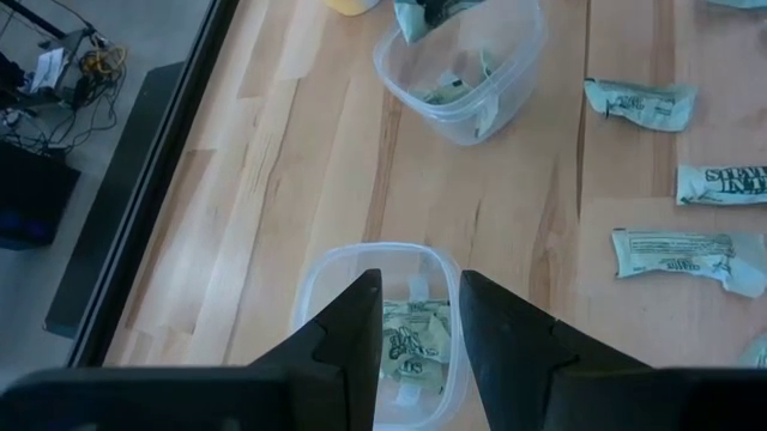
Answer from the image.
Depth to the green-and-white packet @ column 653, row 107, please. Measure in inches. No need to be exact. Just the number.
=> 8
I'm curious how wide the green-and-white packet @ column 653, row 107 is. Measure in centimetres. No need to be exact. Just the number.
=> 2
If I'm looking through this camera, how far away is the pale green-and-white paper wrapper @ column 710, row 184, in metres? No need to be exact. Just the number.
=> 0.18
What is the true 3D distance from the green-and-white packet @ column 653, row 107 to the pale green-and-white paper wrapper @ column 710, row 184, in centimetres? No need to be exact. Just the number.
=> 5
